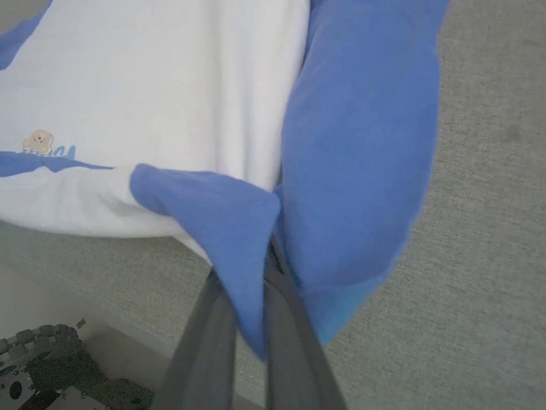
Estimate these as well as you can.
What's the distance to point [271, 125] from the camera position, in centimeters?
15.7 cm
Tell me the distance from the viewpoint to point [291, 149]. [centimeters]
13.2 cm
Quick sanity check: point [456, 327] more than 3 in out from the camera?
yes
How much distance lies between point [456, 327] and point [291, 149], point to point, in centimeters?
11.1 cm
